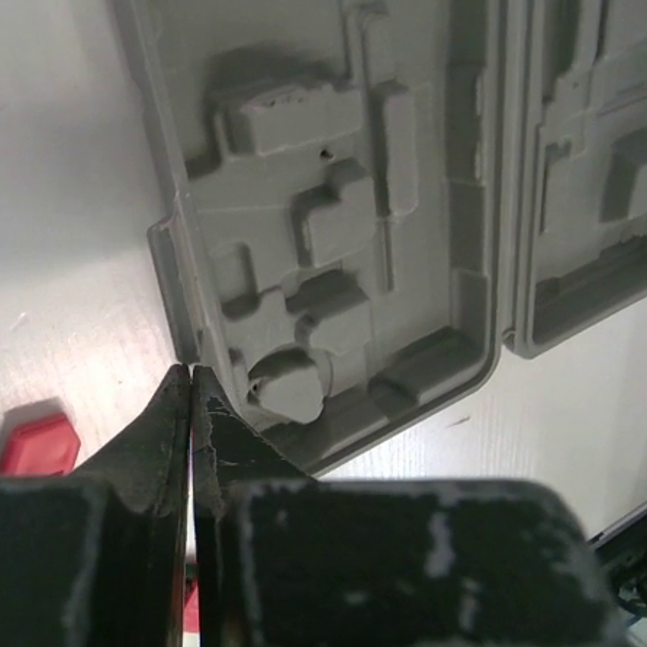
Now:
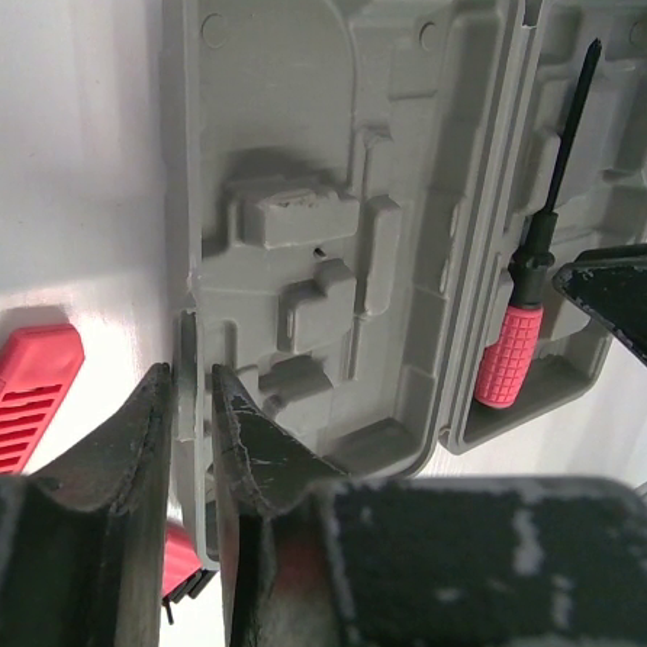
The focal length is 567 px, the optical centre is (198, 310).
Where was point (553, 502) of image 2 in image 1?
on the gripper
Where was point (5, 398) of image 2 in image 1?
hidden
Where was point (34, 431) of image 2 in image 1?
hidden
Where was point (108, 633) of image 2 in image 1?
on the gripper
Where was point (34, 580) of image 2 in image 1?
on the gripper
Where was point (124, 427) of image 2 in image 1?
on the gripper
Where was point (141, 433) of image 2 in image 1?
on the gripper
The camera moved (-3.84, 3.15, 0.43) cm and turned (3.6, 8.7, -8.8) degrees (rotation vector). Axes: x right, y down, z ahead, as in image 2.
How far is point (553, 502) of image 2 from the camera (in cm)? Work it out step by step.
Match in image 1: it moves with the camera, so can't triangulate
Estimated depth ≈ 3.3 cm
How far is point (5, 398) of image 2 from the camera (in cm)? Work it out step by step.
Match in image 1: hidden, so can't triangulate
Estimated depth ≈ 15.7 cm
